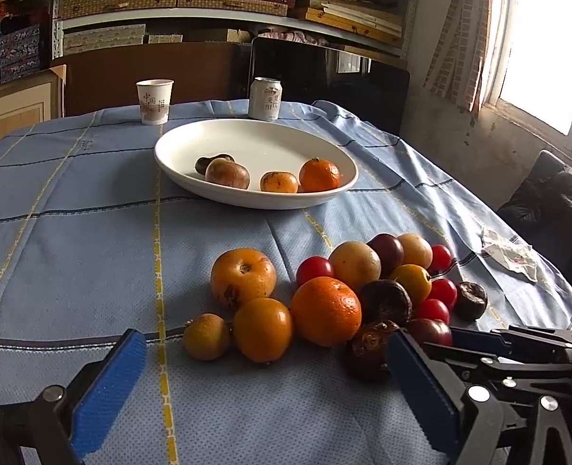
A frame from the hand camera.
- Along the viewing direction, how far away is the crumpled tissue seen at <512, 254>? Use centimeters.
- 33.3 cm
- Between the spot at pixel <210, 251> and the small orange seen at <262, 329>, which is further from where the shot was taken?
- the spot at pixel <210, 251>
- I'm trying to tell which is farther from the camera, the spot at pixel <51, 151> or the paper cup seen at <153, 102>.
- the paper cup seen at <153, 102>
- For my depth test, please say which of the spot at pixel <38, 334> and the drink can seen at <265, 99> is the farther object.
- the drink can seen at <265, 99>
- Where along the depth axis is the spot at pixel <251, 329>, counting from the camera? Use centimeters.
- 15.8 cm
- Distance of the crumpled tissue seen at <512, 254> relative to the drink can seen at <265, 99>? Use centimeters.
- 52.6 cm
